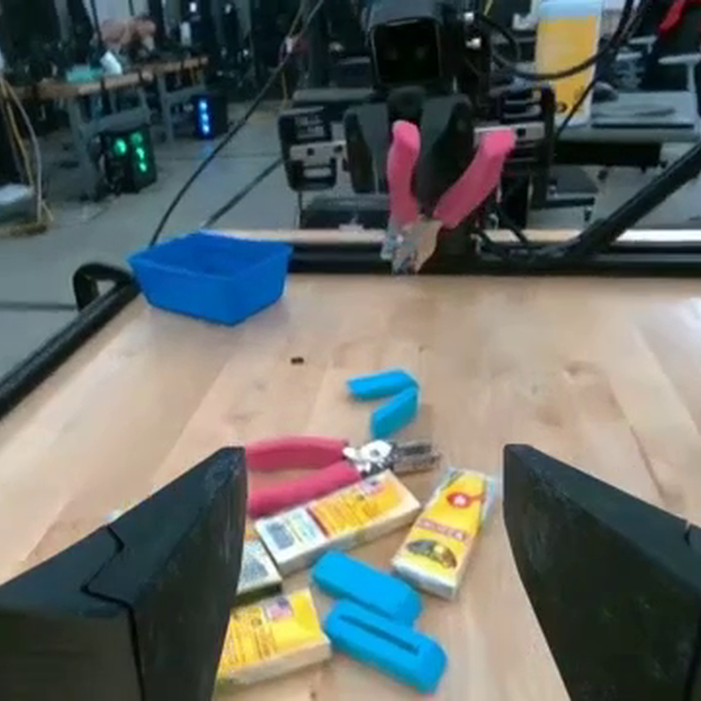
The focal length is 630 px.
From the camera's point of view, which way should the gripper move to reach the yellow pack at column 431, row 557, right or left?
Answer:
right
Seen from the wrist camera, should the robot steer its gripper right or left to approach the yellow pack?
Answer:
right
